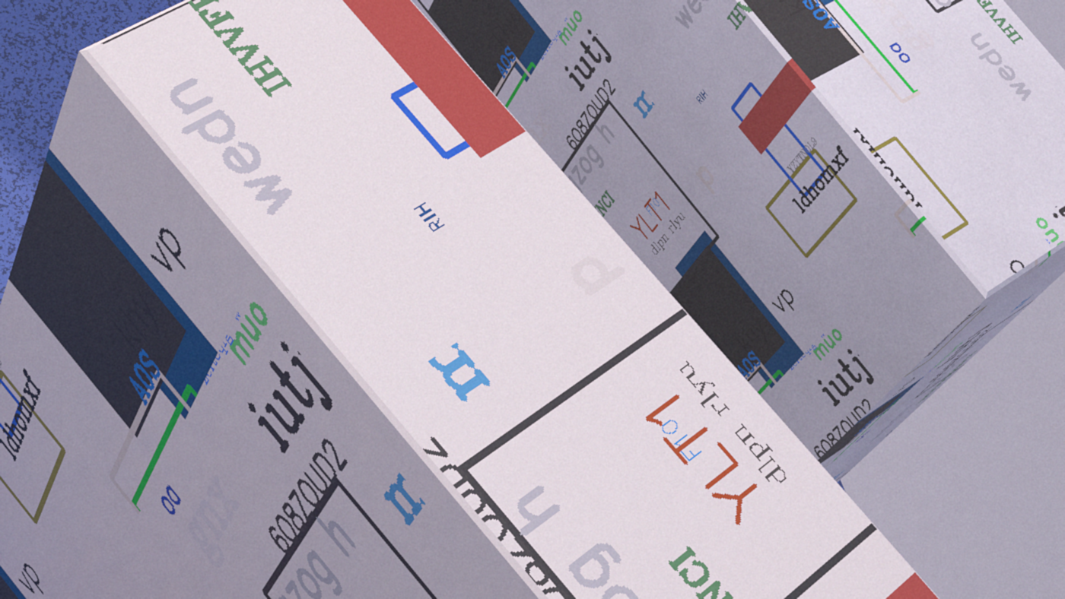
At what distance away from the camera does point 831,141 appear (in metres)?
0.411

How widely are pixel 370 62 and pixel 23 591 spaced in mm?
168

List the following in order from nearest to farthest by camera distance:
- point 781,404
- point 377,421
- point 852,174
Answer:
point 377,421
point 852,174
point 781,404

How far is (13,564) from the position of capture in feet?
1.507

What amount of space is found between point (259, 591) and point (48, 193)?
0.079 metres

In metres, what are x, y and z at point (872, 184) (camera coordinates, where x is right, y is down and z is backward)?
(0.064, -0.022, -0.408)

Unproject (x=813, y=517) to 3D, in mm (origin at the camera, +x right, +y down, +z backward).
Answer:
(45, 35, -343)

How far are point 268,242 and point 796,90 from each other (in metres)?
0.125

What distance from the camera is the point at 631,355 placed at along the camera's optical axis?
0.346 metres

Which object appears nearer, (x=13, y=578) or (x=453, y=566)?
(x=453, y=566)

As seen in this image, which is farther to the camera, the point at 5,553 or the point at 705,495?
the point at 5,553

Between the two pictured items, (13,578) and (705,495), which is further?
(13,578)

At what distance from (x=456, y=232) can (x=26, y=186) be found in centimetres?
36.7

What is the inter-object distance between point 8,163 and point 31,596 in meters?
0.254

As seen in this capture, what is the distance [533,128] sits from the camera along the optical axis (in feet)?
1.568

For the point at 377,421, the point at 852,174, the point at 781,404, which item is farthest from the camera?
the point at 781,404

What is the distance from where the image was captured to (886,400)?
442 mm

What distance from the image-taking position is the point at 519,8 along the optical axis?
1.523 feet

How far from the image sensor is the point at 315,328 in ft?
1.077

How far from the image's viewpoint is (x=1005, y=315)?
0.454 metres

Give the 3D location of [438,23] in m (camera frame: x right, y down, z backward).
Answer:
(-0.021, -0.062, -0.488)

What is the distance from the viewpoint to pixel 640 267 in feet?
1.168

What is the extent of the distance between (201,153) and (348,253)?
0.028 m
